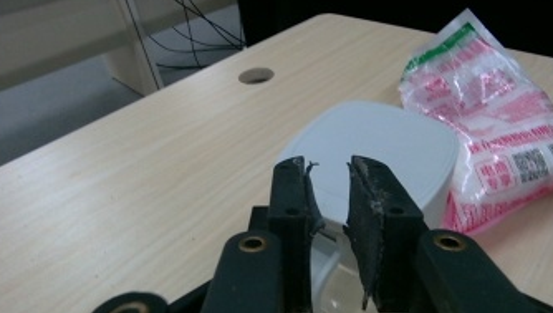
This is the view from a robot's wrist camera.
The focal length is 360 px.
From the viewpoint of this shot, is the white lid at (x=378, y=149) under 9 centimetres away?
No.

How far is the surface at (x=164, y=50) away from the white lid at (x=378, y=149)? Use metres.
I get 1.952 metres.

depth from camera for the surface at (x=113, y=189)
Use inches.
Looks like 13.6 inches.

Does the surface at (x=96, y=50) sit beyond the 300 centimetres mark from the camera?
No.

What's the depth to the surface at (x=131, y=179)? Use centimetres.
Approximately 35.5 centimetres.

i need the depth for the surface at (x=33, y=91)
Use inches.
83.1 inches or so.

